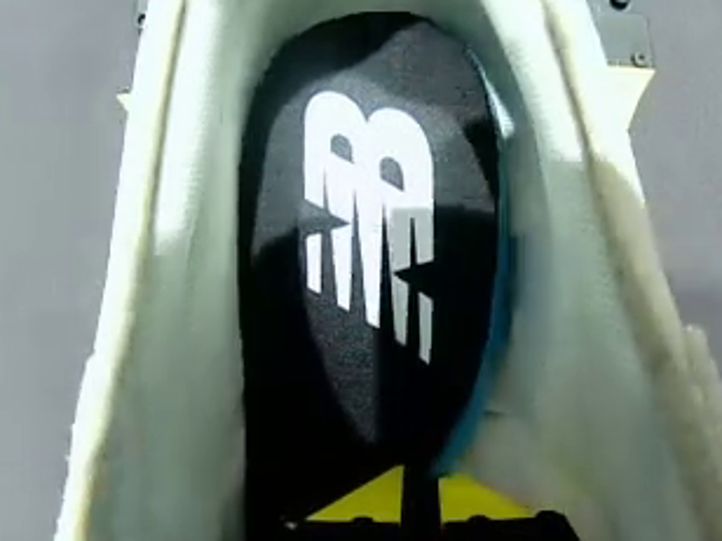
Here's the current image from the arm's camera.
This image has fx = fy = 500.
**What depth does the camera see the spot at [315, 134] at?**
It's 4.0 in away.

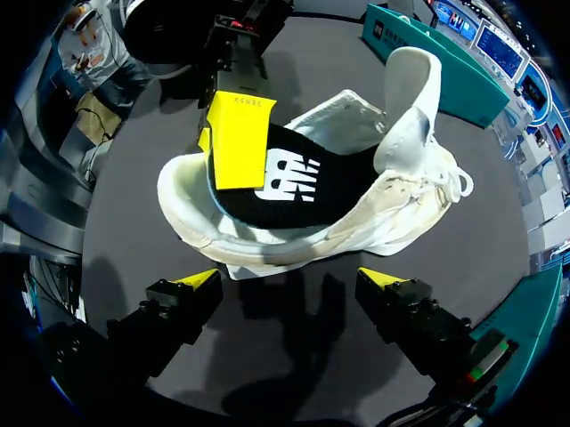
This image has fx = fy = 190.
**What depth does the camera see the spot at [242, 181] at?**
It's 2.9 in away.

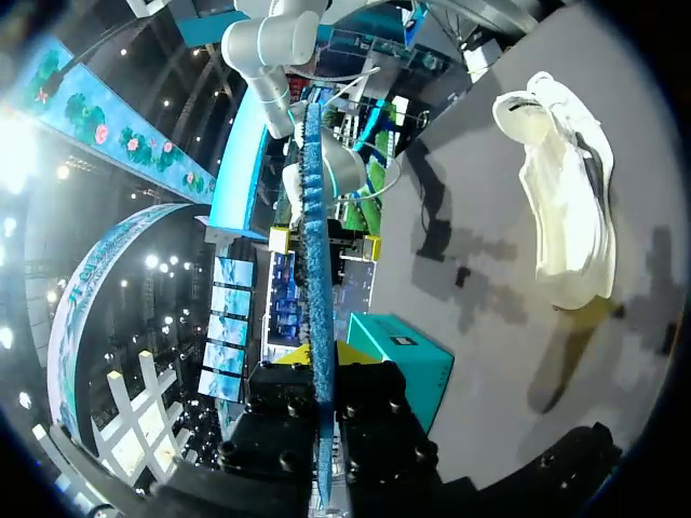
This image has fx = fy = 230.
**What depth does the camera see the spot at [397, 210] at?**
It's 31.7 in away.

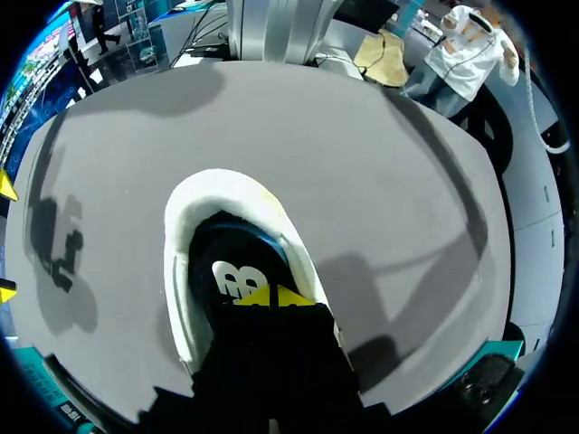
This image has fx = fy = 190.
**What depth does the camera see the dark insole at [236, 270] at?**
It's 3.7 in away.

